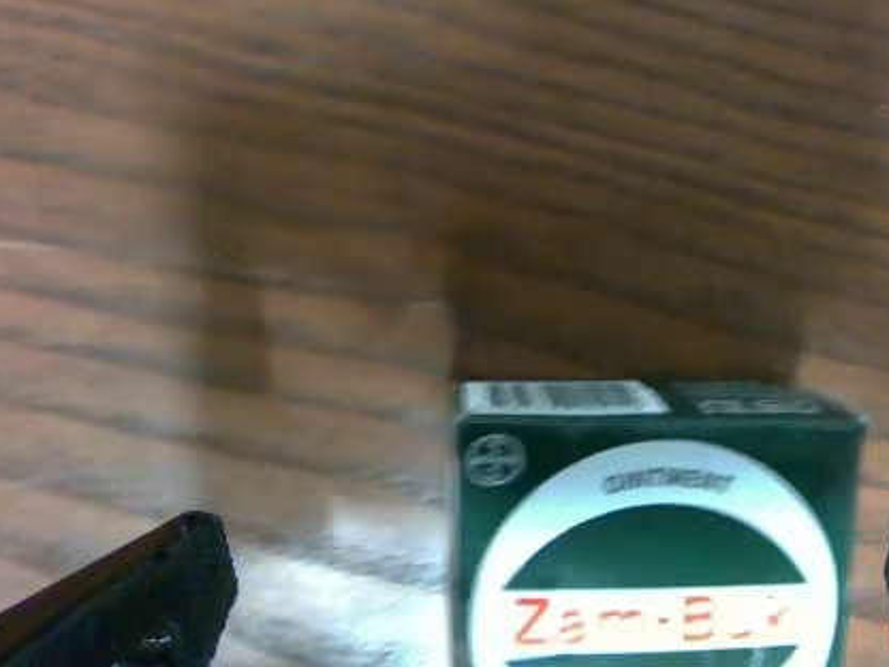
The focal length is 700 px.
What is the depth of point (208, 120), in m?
0.116
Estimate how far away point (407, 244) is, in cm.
12.2
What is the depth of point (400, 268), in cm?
12.2
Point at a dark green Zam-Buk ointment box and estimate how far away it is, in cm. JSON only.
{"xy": [659, 494], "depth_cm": 10.4}
